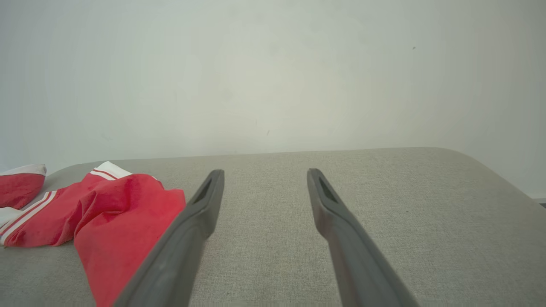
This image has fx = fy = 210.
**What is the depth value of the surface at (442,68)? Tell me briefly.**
49.1 centimetres.

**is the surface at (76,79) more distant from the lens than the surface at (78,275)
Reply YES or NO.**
YES

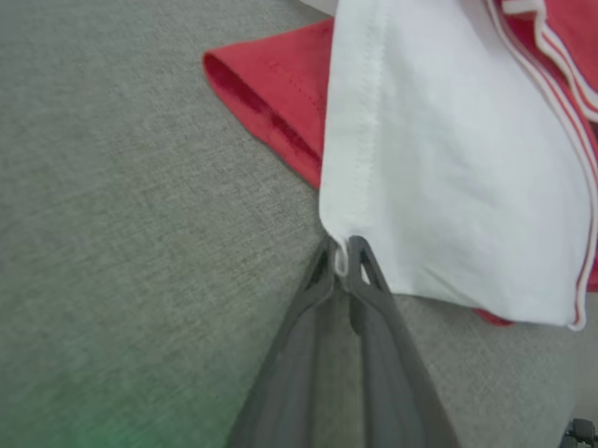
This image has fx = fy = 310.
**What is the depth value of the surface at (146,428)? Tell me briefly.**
7.4 centimetres.

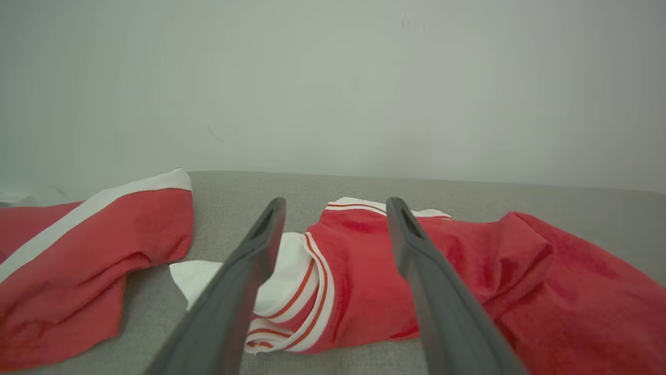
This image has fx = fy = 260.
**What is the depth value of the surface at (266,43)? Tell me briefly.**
46.8 centimetres.

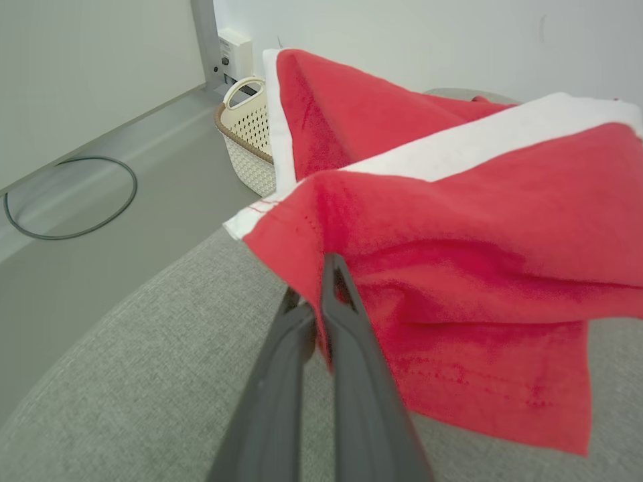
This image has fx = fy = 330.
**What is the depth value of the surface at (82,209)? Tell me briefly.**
61.8 centimetres.

